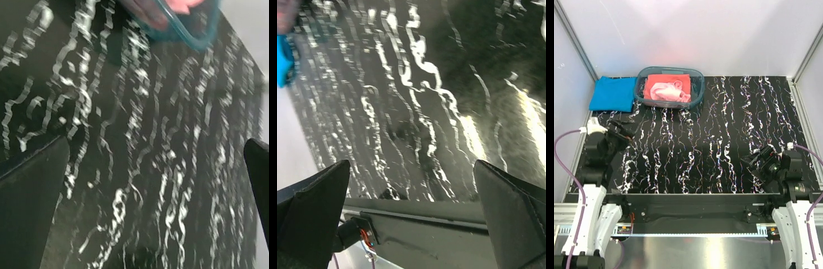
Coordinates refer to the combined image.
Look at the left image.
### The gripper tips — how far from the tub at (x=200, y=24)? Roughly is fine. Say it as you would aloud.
Forty-two centimetres.

